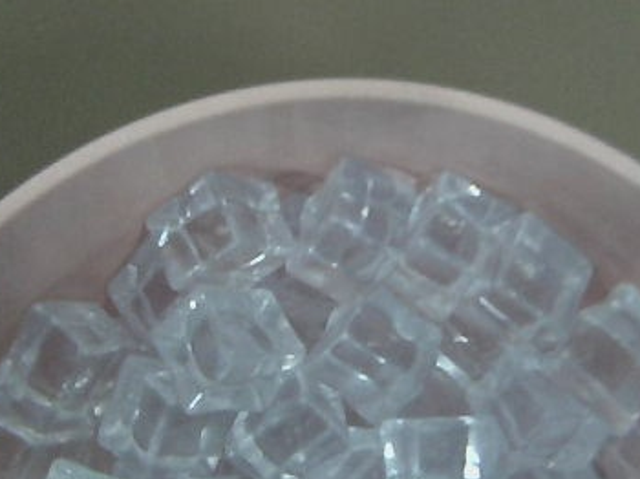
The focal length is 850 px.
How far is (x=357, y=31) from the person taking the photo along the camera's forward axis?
28.9cm

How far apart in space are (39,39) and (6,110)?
2.6cm

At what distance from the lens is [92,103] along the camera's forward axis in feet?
0.93

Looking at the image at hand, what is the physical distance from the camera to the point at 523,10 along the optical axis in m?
0.29

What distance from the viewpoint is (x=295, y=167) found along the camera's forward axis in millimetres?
276

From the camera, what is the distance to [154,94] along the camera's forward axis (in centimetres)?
28.5

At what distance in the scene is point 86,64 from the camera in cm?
28.5

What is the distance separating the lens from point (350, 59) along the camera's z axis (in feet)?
0.94

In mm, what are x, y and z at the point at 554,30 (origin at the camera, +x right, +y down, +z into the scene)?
(82, -74, 293)

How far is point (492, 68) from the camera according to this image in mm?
290

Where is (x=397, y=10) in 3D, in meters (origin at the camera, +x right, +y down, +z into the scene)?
(0.027, -0.080, 0.290)

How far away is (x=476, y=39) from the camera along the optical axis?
0.954 ft

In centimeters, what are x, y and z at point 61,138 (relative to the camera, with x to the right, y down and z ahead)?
(-8.5, -3.4, 28.3)
